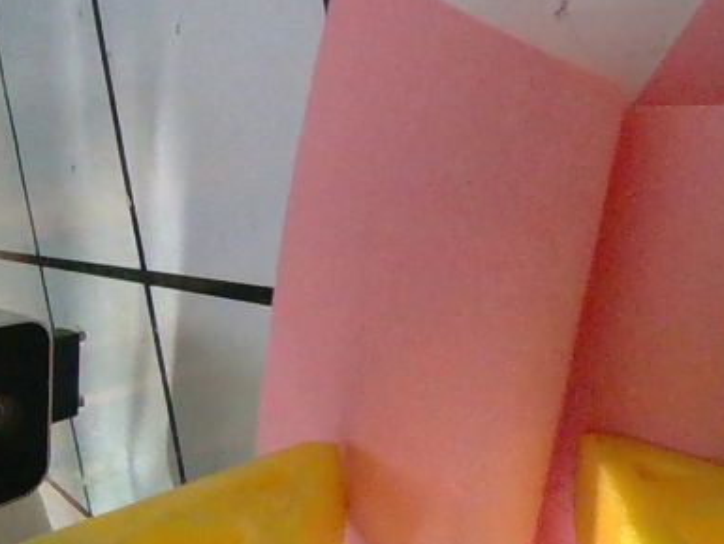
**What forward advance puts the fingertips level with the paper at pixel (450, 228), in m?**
Estimated 0.014 meters.

